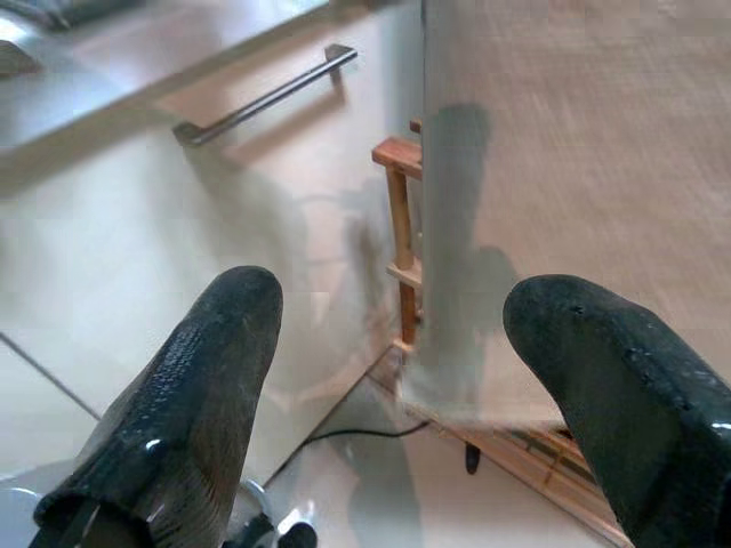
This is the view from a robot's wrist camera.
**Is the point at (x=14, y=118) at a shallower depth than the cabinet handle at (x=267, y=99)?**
Yes

